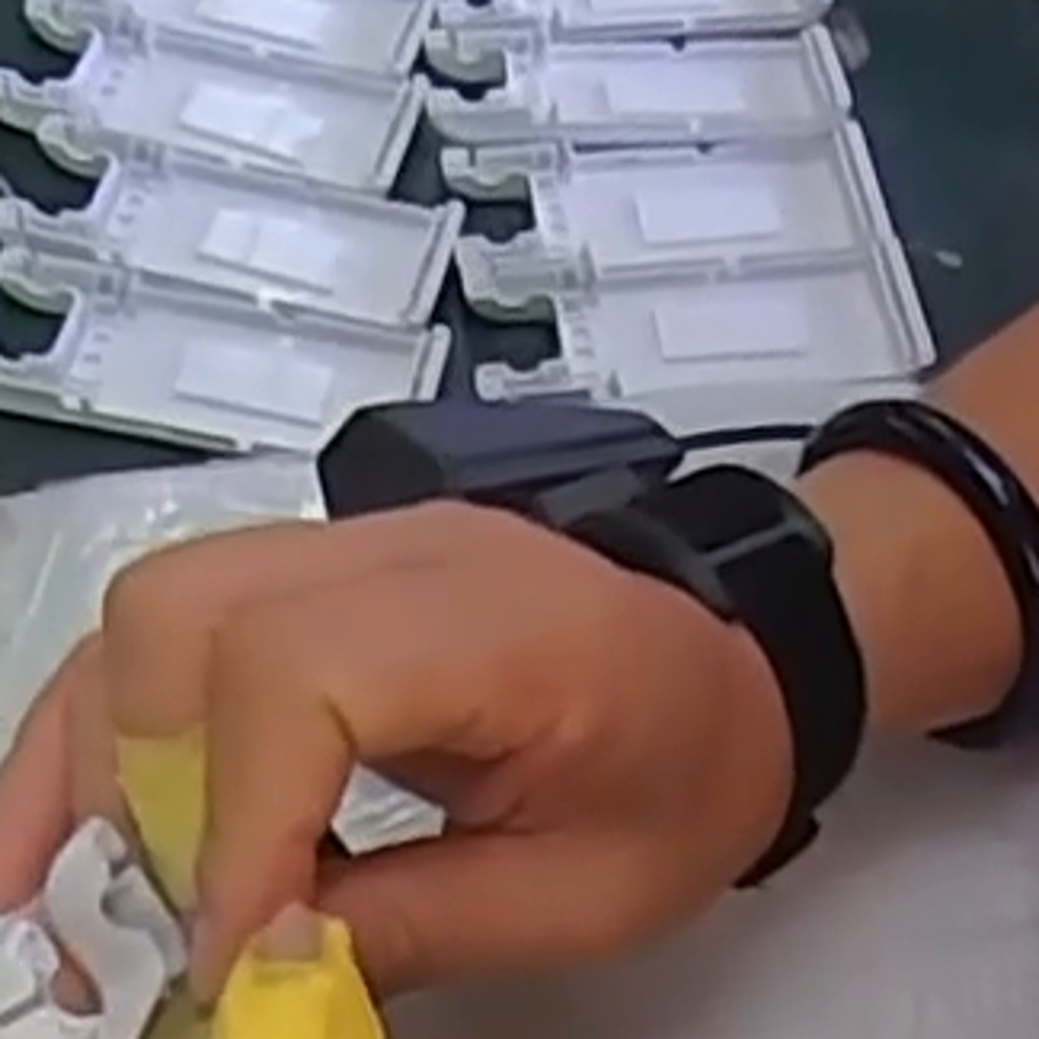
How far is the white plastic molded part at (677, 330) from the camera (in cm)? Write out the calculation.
Edges: (474, 371), (933, 341)
Physical span ~ 10.7 cm
Apparent span = sqrt((933 - 474)**2 + (371 - 341)**2) = 460 px
Focal length ~ 1960 px
Depth = focal length * physical span / apparent span = 1960 * 10.7 / 460 = 45.6 cm
